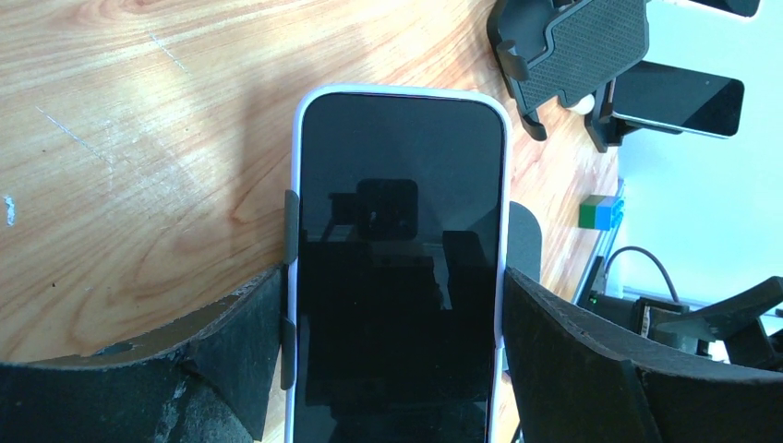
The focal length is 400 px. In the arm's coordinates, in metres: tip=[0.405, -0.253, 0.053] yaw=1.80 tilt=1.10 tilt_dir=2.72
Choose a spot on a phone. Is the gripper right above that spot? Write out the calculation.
Phone: pixel (401, 154)
Going straight down, the gripper lands at: (395, 271)
Error right in the picture ≈ -0.011 m
Error up in the picture ≈ 0.043 m
Picture right, in the arm's axes = (cos(yaw), sin(yaw)) = (cos(1.80), sin(1.80)) = (-0.227, 0.974)
Picture up, in the arm's axes = (-sin(yaw), cos(yaw)) = (-0.974, -0.227)
Move = error right × picture right + error up × picture up = -0.011 × (-0.227, 0.974) + 0.043 × (-0.974, -0.227) = (-0.039, -0.020) m
Goal = tip + move = (0.405, -0.253) + (-0.039, -0.020) = (0.366, -0.273) m
Length of the move = √((-0.039)² + (-0.020)²) = 0.044 m
Lined up (within 0.02 m)? 0.044 ≥ 0.02, so no
